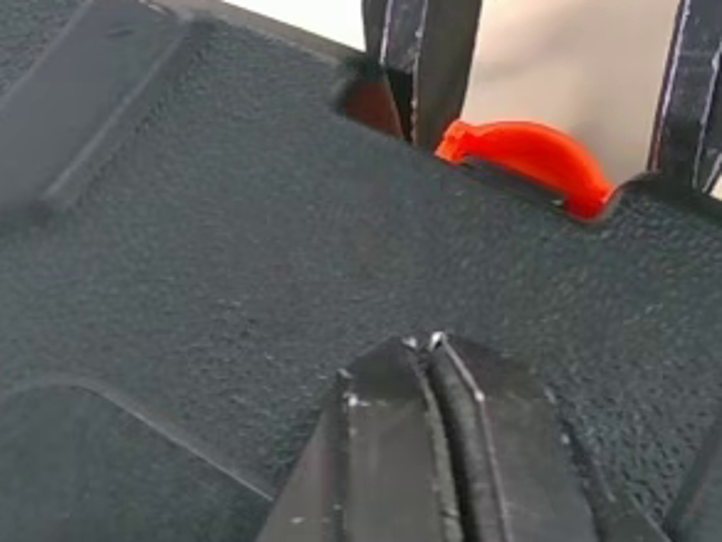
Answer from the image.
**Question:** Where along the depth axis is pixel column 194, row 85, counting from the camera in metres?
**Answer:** 0.135 m

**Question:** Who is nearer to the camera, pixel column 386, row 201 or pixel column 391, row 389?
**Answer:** pixel column 391, row 389

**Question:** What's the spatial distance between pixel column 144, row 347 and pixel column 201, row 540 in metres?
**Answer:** 0.024 m

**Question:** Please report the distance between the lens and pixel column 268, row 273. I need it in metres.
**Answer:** 0.116 m

